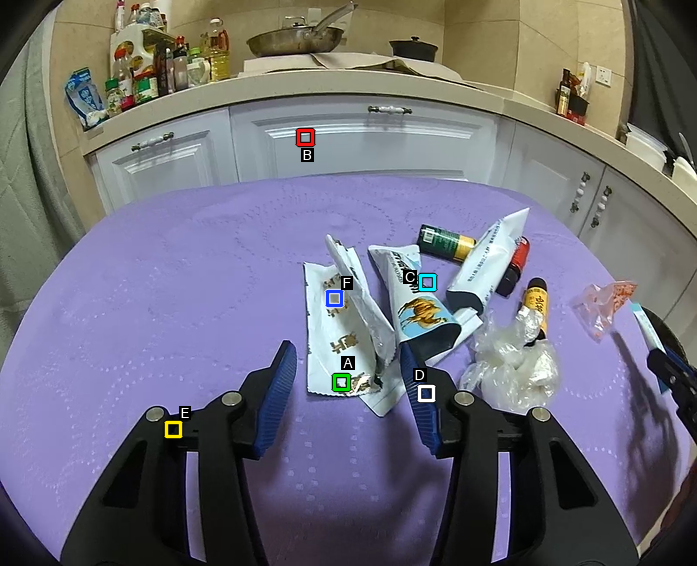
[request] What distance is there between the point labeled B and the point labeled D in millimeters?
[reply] 654
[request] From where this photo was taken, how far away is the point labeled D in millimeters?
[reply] 86
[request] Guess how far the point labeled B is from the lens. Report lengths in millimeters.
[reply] 589
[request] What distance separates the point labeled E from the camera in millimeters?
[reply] 63
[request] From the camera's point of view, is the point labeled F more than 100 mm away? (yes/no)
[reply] yes
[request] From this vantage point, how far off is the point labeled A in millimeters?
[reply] 142
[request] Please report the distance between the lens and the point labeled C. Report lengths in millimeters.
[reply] 212
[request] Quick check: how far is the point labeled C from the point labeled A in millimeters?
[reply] 112
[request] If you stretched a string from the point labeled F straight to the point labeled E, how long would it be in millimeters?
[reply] 143
